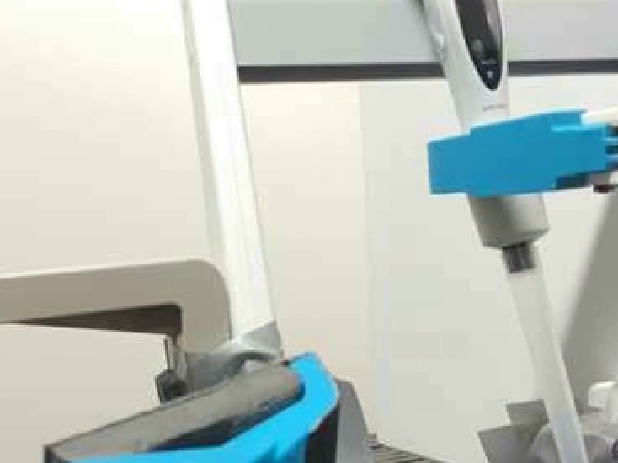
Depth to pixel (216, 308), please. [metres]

0.335 metres

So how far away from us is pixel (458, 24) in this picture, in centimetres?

39.5 centimetres

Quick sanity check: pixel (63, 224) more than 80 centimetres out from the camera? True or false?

true

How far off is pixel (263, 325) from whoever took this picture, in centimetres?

33.6 centimetres

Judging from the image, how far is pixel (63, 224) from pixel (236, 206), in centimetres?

78.4 centimetres

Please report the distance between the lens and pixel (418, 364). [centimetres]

68.5 centimetres

